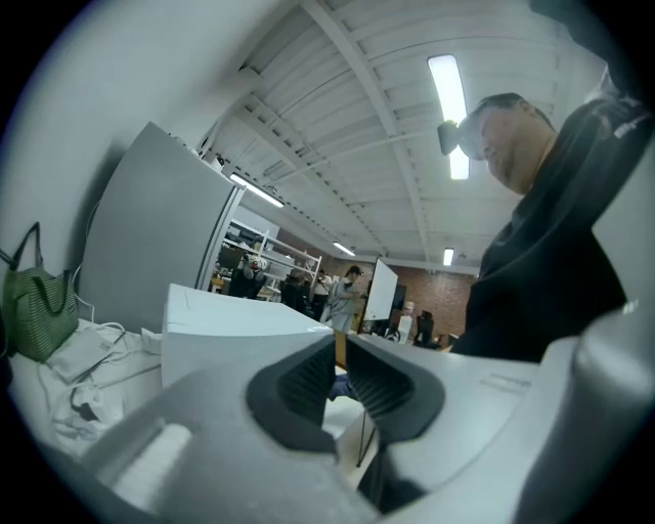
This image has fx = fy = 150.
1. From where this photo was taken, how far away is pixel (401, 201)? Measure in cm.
~252.5 cm
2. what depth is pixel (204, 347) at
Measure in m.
~0.195 m
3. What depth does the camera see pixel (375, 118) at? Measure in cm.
~126.7 cm
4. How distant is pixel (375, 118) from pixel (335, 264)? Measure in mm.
~3792 mm
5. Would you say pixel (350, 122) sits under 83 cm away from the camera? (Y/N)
N
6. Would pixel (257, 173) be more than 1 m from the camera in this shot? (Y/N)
Y
